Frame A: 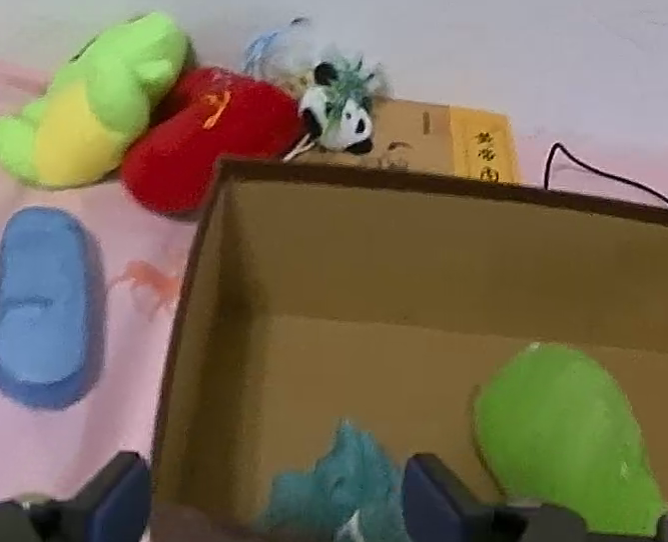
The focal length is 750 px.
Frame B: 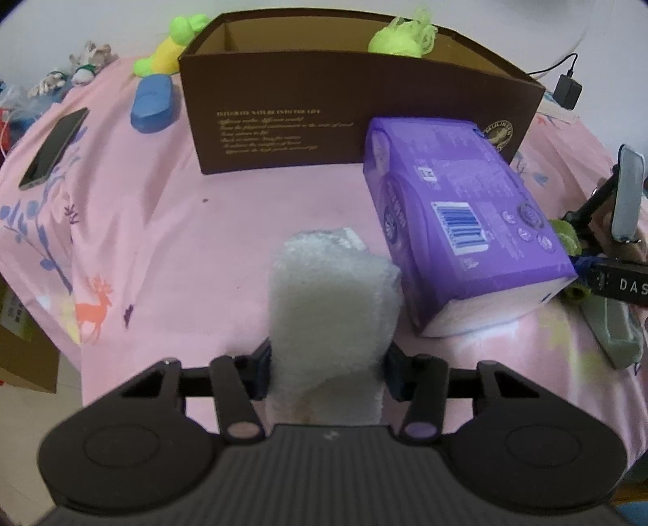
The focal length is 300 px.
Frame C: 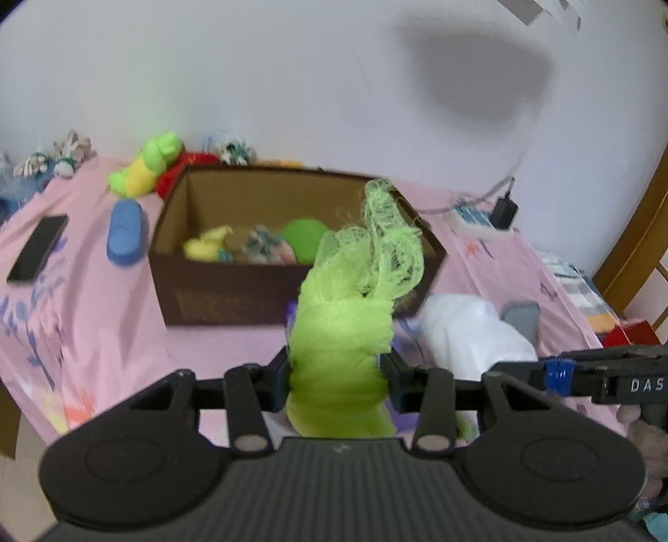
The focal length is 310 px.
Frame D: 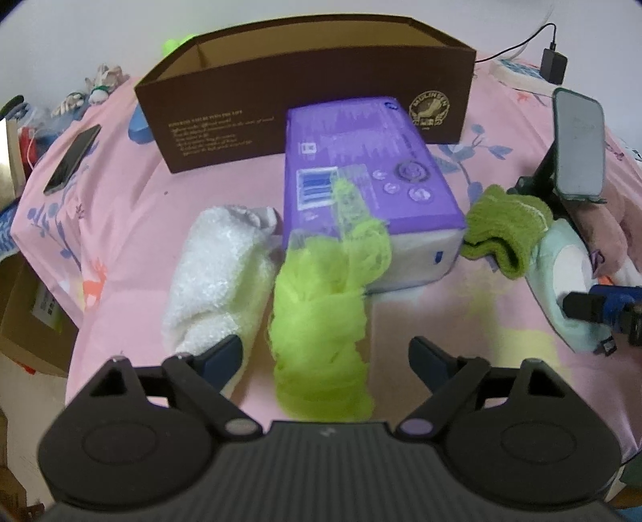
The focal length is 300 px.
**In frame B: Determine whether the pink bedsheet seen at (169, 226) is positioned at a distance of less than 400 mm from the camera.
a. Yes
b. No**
a

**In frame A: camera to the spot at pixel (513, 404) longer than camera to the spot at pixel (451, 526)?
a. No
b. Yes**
b

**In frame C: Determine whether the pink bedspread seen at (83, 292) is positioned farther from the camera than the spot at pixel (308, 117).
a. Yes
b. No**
b

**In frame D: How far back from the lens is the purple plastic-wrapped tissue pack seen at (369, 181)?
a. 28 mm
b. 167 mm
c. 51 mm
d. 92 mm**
b

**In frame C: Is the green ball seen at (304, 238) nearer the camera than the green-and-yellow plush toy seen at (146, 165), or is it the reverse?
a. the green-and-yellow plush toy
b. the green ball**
b

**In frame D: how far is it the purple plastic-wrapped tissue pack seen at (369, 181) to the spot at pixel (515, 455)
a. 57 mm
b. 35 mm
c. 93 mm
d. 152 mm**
d

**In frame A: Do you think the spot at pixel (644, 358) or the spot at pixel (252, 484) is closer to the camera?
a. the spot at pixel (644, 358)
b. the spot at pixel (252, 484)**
b

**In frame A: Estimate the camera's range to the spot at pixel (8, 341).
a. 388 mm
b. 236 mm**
a

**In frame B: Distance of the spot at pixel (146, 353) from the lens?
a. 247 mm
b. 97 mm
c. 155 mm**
c

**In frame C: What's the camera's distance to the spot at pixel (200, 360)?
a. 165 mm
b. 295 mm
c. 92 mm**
b

